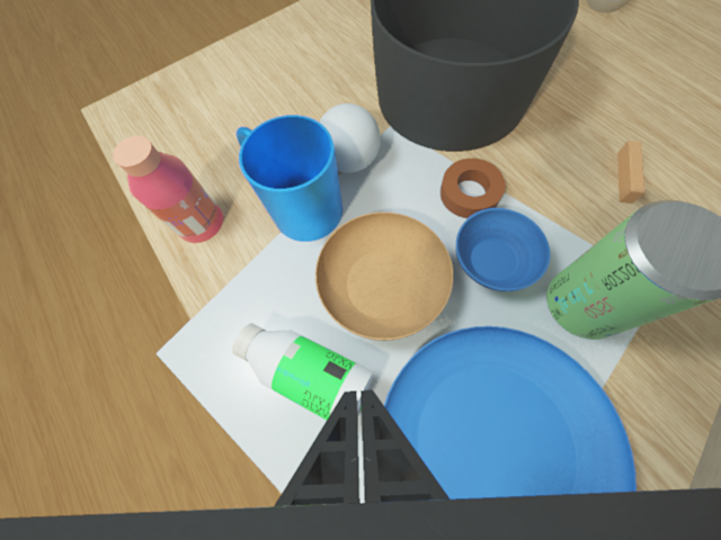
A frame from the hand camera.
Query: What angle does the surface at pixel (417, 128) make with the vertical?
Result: ~4 deg
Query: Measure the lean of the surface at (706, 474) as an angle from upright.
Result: ~0 deg
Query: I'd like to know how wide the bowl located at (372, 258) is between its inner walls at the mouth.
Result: ~4.6 inches
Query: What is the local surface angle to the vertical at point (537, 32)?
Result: ~3 deg
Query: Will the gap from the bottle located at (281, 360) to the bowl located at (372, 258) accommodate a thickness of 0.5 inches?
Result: yes
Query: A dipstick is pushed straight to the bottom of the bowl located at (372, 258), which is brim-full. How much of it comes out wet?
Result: ~1.2 inches
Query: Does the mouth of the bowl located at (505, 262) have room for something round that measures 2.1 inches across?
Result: yes
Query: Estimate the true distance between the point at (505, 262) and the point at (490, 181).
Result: ~3.3 inches
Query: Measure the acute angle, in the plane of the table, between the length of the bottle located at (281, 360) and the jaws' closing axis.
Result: ~29 deg
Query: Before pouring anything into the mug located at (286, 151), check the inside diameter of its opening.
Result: ~2.9 inches
